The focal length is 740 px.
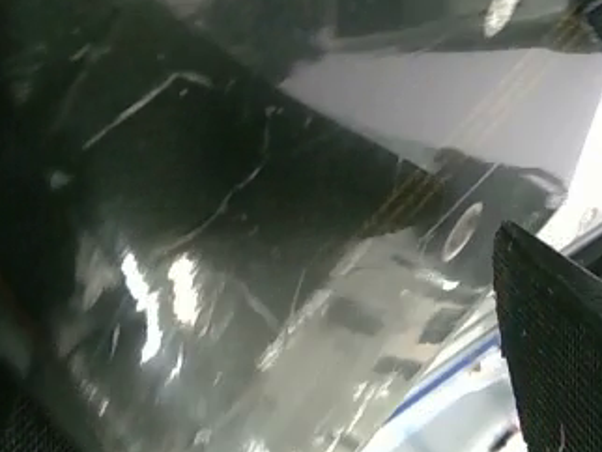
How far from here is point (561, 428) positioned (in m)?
0.103

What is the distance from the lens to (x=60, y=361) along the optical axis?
0.328 feet

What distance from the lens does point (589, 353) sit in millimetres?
90

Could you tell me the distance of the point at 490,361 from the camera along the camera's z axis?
493 millimetres

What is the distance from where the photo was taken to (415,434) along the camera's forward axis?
0.499 meters

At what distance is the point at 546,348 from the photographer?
108 millimetres

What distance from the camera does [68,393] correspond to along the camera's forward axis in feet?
0.339
